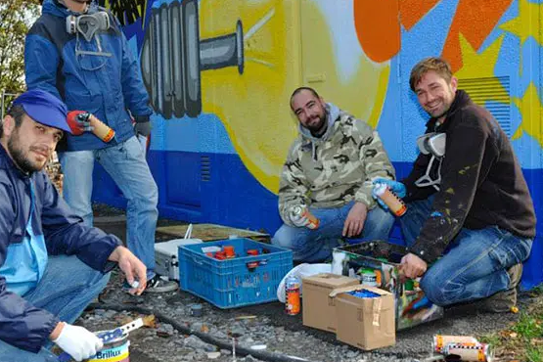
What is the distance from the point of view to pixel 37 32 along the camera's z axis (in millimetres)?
5157

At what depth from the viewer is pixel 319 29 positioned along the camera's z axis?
656 cm

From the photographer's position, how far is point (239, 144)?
7.75 m

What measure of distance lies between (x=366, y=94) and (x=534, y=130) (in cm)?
167

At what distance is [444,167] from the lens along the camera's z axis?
4.32m

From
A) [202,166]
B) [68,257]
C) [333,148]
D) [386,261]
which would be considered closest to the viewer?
[68,257]

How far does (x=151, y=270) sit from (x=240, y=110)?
253 centimetres

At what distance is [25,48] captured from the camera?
524cm

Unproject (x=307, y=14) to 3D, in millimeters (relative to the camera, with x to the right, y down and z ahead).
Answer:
(346, -1591, 6685)

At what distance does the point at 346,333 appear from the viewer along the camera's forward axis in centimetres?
418

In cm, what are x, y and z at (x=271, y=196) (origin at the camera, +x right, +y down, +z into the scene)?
(0, 16, 731)

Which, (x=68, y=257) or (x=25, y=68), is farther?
(x=25, y=68)

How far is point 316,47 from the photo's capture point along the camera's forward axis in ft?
21.7

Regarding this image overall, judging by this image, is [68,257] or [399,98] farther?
[399,98]

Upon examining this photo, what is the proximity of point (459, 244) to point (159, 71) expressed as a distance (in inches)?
222

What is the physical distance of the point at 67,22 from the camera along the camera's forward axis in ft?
16.9

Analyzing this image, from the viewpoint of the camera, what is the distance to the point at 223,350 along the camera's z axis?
427cm

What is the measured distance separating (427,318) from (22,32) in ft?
70.4

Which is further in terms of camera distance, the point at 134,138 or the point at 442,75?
the point at 134,138

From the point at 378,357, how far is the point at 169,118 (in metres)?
5.72

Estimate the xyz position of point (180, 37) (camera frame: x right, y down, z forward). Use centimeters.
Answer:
(-111, -175, 863)

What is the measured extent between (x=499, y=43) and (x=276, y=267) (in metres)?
2.28

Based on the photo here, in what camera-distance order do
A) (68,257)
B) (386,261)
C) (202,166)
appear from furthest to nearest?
(202,166) → (386,261) → (68,257)
